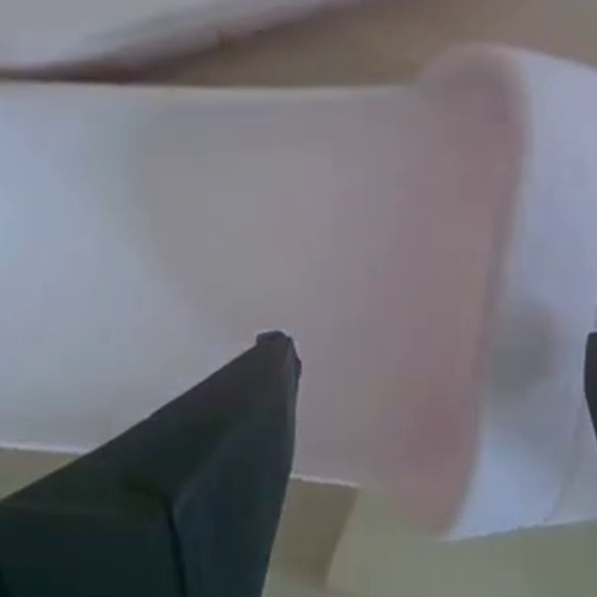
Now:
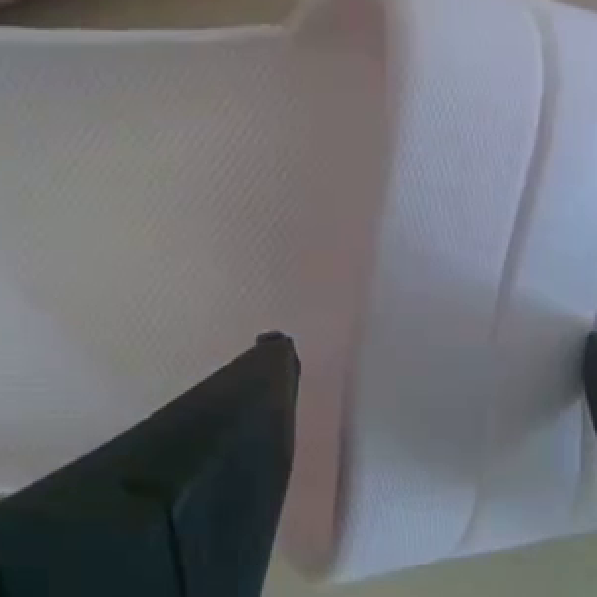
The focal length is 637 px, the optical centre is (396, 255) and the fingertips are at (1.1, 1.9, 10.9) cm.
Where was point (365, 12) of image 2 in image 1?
[484, 84]
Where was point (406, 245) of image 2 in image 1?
[519, 283]
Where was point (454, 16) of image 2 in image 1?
[560, 98]
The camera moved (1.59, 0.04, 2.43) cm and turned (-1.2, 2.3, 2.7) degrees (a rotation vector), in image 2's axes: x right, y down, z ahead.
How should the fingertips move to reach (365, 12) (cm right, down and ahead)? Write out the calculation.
Match in image 1: (484, 84)
Lens distortion: small
Without the rotation = (484, 84) rotated by (1.2, -2.3, -2.7) degrees = (450, 67)
Disparity in x = 450 - 365 = 85 px
Pixels from centre = 450 - 396 = 54 px
Depth = (focal length × move right - pixels from centre × move ahead) / disparity = (637 × 1.59 - 54 × 2.43) / 85 = (1012.83 - 131.22) / 85 = 881.61 / 85 = 10.4 cm
Right of the camera = (x - centre x) × depth / focal length = (365 - 396) × 10.4 / 637 = -0.5 cm
Down from the camera = (y - centre y) × depth / focal length = (12 - 255) × 10.4 / 637 = -4.0 cm
Offset = (right, down, depth) - fingertips = (-0.5, -4.0, 10.4) - (1.1, 1.9, 10.9) = (-1.6, -5.9, -0.5) cm
Would the fingertips close on that exact spot? no
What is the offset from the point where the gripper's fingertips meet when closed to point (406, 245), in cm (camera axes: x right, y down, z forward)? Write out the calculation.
Match in image 1: (519, 283)
Lens distortion: small
Without the rotation = (519, 283) rotated by (1.2, -2.3, -2.7) degrees = (493, 264)
Disparity in x = 493 - 406 = 87 px
Pixels from centre = 493 - 396 = 97 px
Depth = (focal length × move right - pixels from centre × move ahead) / disparity = (637 × 1.59 - 97 × 2.43) / 87 = (1012.83 - 235.71) / 87 = 777.12 / 87 = 8.9 cm
Right of the camera = (x - centre x) × depth / focal length = (406 - 396) × 8.9 / 637 = 0.1 cm
Down from the camera = (y - centre y) × depth / focal length = (245 - 255) × 8.9 / 637 = -0.1 cm
Offset = (right, down, depth) - fingertips = (0.1, -0.1, 8.9) - (1.1, 1.9, 10.9) = (-1.0, -2.0, -2.0) cm
Would the fingertips close on that exact spot? no
